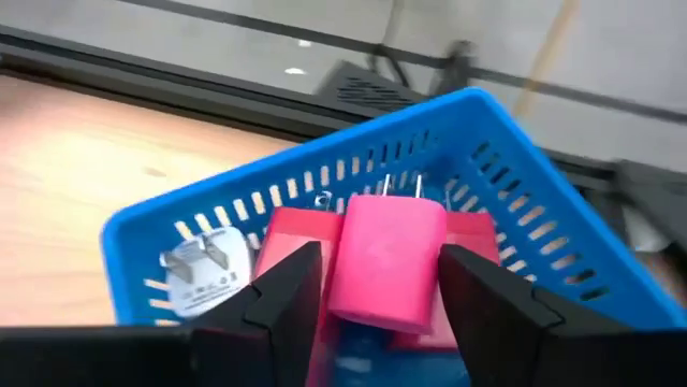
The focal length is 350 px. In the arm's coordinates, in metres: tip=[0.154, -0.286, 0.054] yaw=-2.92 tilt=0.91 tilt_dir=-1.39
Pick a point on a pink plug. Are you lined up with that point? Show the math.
Pink plug: at (385, 260)
Spot straight below the gripper: (378, 254)
Offset right in the picture ≈ -0.001 m
Offset up in the picture ≈ -0.009 m
Picture right, in the arm's axes = (cos(yaw), sin(yaw)) = (cos(-2.92), sin(-2.92)) = (-0.976, -0.220)
Picture up, in the arm's axes = (-sin(yaw), cos(yaw)) = (0.220, -0.976)
Move = offset right · picture right + offset up · picture up = -0.001 · (-0.976, -0.220) + (-0.009) · (0.220, -0.976) = (-0.001, 0.009) m
New position = tip + move = (0.154, -0.286) + (-0.001, 0.009) = (0.153, -0.277) m
Distance to move = √((-0.001)² + 0.009²) = 0.009 m
Lined up (within 0.02 m)? 0.009 < 0.02, so yes
